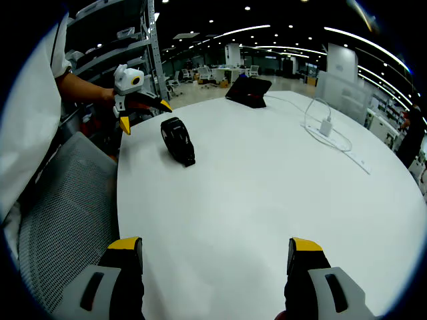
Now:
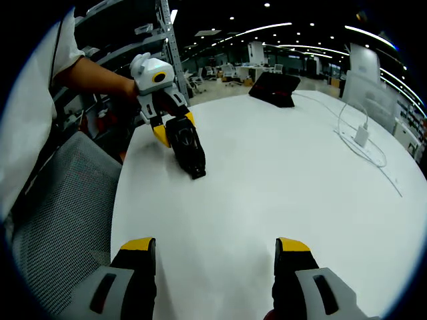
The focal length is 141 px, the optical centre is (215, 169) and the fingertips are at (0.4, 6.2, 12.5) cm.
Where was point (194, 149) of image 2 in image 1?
[185, 143]
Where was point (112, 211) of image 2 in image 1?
[113, 204]
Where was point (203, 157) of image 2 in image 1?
[192, 150]
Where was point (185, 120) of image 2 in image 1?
[178, 121]
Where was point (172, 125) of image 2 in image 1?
[166, 124]
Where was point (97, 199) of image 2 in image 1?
[99, 193]
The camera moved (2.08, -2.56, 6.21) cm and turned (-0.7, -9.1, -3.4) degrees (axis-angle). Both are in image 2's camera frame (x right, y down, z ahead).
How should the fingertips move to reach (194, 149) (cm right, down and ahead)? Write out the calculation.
Match in image 1: (185, 143)
Lens distortion: small
With the camera's turn undone = (185, 143) rotated by (0.7, 9.1, 3.4) degrees = (209, 141)
Disparity in x = 209 - 194 = 15 px
Pixels from centre = 209 - 215 = -6 px
Depth = (focal length * move right - pixels from centre * move ahead) / disparity = (141 * 2.08 - (-6) * 6.21) / 15 = (293.28 - (-37.26)) / 15 = 330.54 / 15 = 22.0 cm
Right of the camera = (x - centre x) * depth / focal length = (194 - 215) * 22.0 / 141 = -3.3 cm
Down from the camera = (y - centre y) * depth / focal length = (149 - 169) * 22.0 / 141 = -3.1 cm
From the fingertips = (right, down, depth) - fingertips = (-3.3, -3.1, 22.0) - (0.4, 6.2, 12.5) = (-3.7, -9.3, 9.5) cm
Between the fingers? no
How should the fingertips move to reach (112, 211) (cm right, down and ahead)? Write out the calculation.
Match in image 1: (113, 204)
Lens distortion: too large to triangulate
Depth by eye ≈ 22.5 cm
Right of the camera ≈ -21.3 cm
Down from the camera ≈ 8.8 cm
From the fingertips = (right, down, depth) - fingertips = (-21.3, 8.8, 22.5) - (0.4, 6.2, 12.5) = (-21.7, 2.6, 10.0) cm
Between the fingers? no
